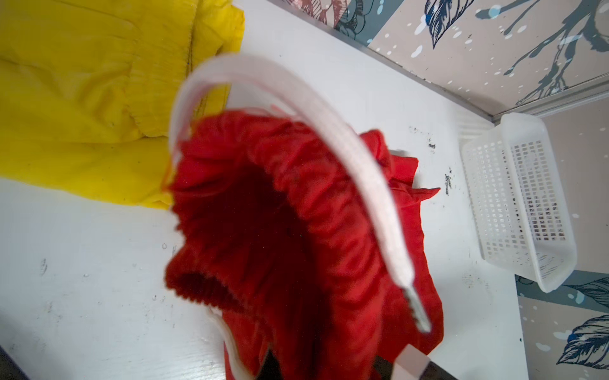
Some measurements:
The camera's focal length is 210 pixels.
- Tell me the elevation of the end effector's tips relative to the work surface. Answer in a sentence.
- The fingertips are 190 mm off the work surface.
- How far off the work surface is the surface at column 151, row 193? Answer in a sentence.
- Relative to the work surface, the height of the surface at column 151, row 193 is 23 mm.
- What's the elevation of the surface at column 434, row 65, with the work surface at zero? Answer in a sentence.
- Measured up from the work surface, the surface at column 434, row 65 is at 16 mm.
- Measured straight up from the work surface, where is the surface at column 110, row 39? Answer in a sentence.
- Relative to the work surface, the height of the surface at column 110, row 39 is 38 mm.
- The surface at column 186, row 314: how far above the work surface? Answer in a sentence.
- Relative to the work surface, the height of the surface at column 186, row 314 is 0 mm.
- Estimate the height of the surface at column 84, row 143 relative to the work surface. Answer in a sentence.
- Measured up from the work surface, the surface at column 84, row 143 is at 24 mm.
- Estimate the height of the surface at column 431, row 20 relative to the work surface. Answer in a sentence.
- Relative to the work surface, the height of the surface at column 431, row 20 is 79 mm.
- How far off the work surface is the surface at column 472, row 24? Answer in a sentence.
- Measured up from the work surface, the surface at column 472, row 24 is at 111 mm.
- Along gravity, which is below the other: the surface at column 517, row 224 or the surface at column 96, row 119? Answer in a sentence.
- The one that's lower is the surface at column 96, row 119.
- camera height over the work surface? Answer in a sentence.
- The lens's height over the work surface is 280 mm.
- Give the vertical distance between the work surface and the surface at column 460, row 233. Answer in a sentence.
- Relative to the work surface, the height of the surface at column 460, row 233 is 0 mm.
